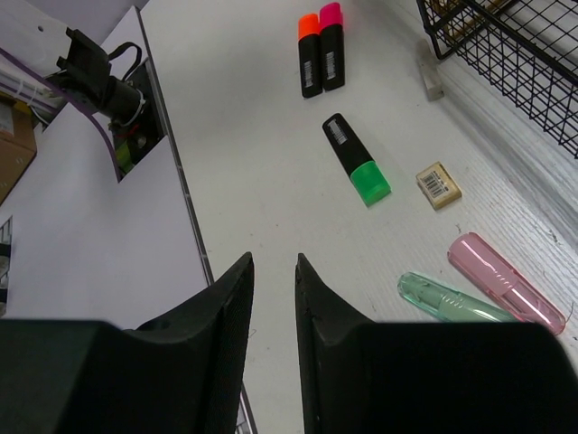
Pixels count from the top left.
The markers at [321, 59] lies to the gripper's right.
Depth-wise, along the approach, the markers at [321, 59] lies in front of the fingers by 31 cm.
